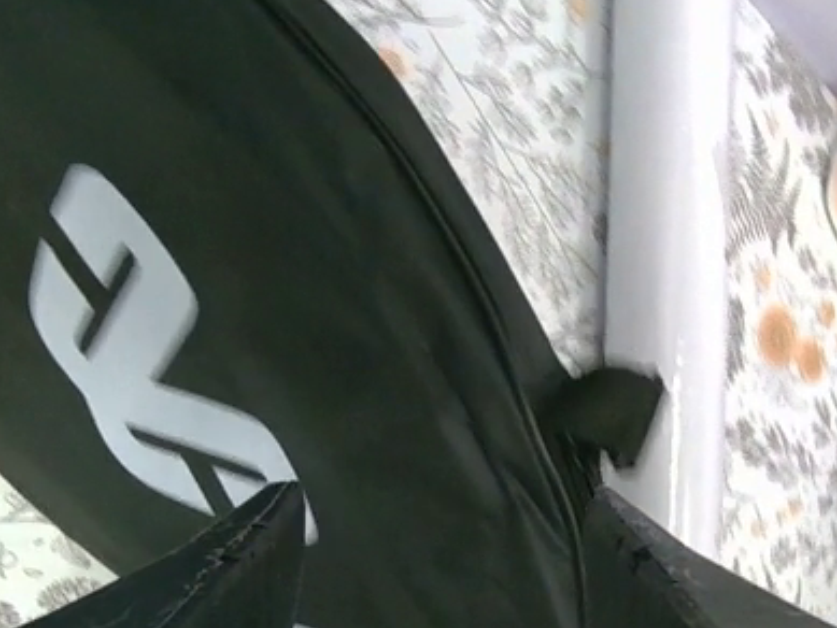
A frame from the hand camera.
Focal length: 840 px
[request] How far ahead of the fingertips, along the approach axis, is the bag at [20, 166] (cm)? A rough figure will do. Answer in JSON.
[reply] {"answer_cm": 12}
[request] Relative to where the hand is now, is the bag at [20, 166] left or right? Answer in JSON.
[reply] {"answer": "left"}
